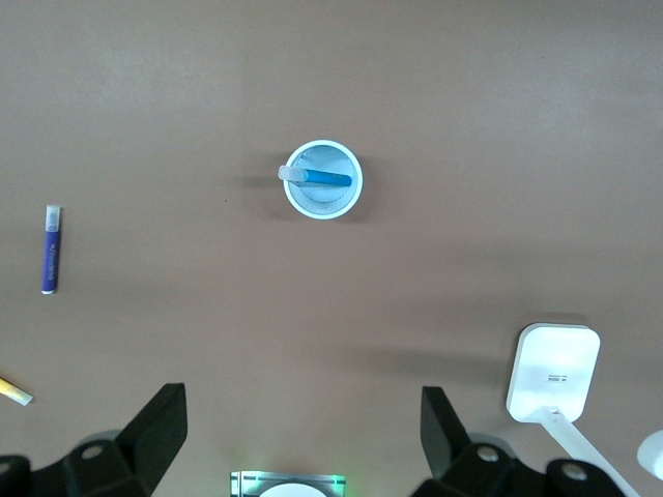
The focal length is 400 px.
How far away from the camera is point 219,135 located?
537 mm

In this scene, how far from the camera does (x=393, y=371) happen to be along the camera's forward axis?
2.066ft

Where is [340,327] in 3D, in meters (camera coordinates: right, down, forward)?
(0.010, 0.118, 0.610)

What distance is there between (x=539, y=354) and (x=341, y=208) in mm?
391

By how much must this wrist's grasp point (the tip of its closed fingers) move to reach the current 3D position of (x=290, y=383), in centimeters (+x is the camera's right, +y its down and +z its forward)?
(-5.8, 15.2, 47.1)

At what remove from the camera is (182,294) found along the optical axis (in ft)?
1.952

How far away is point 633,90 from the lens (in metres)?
0.526

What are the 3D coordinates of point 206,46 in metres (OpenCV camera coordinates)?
(-0.163, -0.261, 0.508)

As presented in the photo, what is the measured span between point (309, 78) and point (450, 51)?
7.26 inches

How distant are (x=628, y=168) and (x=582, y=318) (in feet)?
0.747

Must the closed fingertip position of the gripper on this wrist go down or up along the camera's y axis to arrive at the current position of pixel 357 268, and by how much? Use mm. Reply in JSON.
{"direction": "up", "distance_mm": 33}

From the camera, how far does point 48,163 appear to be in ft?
1.786

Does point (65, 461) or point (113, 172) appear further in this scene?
point (113, 172)

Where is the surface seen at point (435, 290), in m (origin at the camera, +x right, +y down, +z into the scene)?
(0.151, 0.060, 0.596)

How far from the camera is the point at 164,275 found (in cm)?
58.7

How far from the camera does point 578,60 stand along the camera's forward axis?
0.516m

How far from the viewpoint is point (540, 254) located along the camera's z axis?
58.3 centimetres

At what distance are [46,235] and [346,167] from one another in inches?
17.03

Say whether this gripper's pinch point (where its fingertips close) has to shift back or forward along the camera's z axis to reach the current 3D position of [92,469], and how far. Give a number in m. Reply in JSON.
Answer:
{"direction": "back", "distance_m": 0.065}

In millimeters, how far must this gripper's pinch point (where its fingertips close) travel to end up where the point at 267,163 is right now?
430

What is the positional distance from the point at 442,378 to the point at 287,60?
1.702 feet

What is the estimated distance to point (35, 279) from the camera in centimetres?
58.7

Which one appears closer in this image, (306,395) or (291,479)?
(306,395)

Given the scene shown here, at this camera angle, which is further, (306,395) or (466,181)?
(306,395)

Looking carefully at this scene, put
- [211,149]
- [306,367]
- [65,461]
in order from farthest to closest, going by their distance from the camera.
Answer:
[306,367] → [211,149] → [65,461]

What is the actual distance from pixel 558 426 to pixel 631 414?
167 millimetres

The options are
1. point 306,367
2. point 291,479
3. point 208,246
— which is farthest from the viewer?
point 291,479
